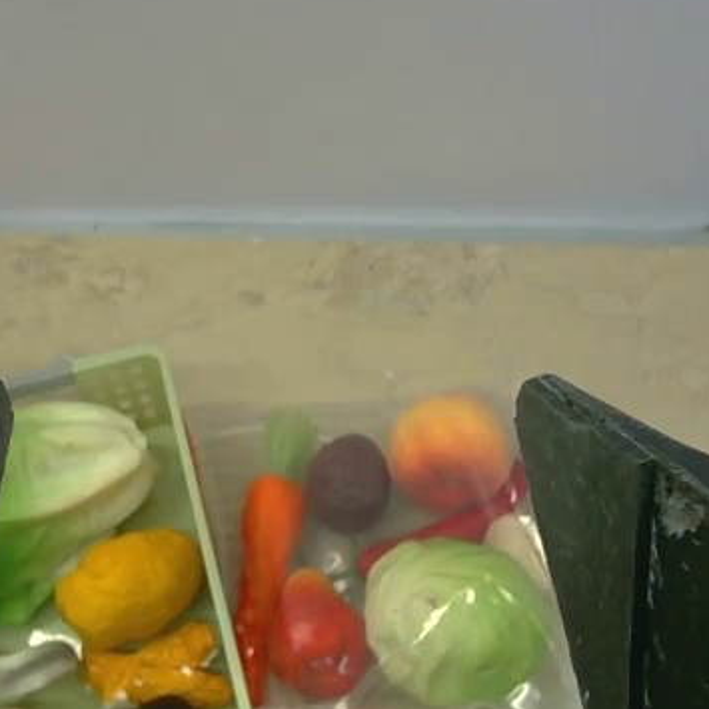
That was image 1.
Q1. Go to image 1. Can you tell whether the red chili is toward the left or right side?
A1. right

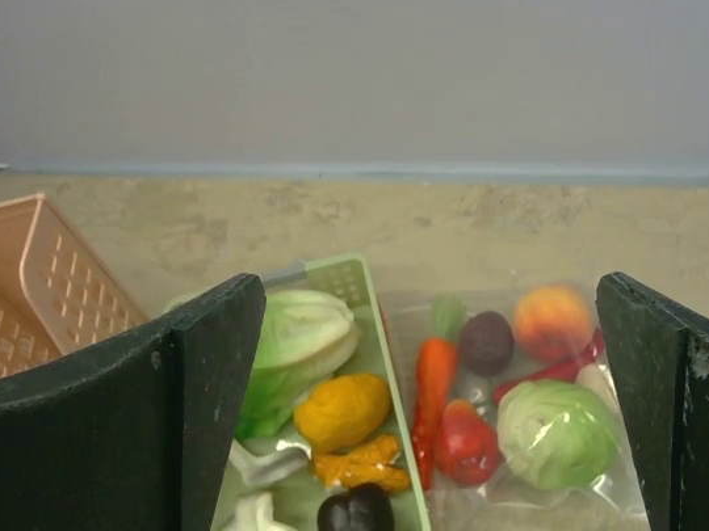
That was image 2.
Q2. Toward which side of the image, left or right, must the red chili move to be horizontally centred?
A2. left

